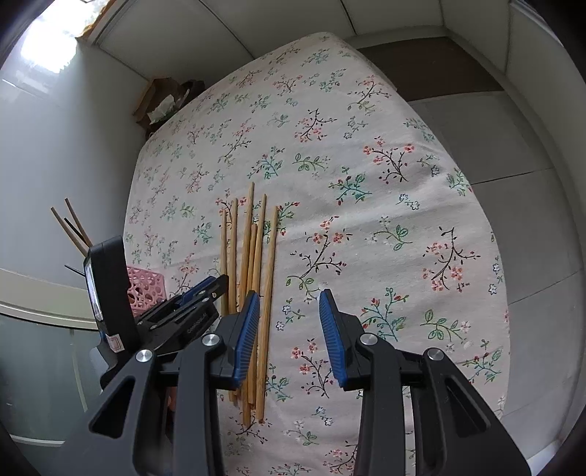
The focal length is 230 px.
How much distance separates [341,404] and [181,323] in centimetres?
15.8

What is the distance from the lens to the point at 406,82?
532 mm

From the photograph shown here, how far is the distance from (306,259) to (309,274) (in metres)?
0.015

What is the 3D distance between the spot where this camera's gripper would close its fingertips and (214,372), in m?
0.072

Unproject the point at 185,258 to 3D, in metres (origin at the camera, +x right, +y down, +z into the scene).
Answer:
(-0.149, 0.022, 0.303)

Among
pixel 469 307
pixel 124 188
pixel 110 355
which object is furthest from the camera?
pixel 124 188

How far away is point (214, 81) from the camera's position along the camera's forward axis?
2.363 ft

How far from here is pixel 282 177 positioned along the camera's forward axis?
256 millimetres

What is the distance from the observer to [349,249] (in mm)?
200

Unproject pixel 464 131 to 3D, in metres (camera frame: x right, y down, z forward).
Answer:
(0.486, -0.310, 0.425)

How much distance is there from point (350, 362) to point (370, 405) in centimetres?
2.1

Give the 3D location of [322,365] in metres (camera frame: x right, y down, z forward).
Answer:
(0.030, 0.113, 0.185)

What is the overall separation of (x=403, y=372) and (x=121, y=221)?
723 millimetres

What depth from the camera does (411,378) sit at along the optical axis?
6.2cm

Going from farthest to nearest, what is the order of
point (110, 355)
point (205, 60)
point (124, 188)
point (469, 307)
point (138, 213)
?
point (205, 60), point (124, 188), point (138, 213), point (469, 307), point (110, 355)

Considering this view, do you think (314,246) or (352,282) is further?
(314,246)

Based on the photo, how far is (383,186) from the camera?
19.9 cm

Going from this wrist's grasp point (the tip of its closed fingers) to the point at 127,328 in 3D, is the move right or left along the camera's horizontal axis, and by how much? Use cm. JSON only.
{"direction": "left", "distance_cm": 11.4}

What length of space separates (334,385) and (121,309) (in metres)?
0.187

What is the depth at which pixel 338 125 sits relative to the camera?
0.236 metres

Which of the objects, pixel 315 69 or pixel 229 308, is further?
pixel 315 69

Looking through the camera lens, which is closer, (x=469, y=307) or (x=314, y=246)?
(x=469, y=307)

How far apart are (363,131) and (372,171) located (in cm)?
5.5

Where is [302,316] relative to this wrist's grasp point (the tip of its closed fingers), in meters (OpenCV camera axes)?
(0.011, 0.033, 0.077)

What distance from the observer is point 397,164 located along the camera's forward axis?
0.193 meters

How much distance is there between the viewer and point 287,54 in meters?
0.311

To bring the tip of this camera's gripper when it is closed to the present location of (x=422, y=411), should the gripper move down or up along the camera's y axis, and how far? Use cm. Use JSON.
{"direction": "down", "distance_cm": 2.0}
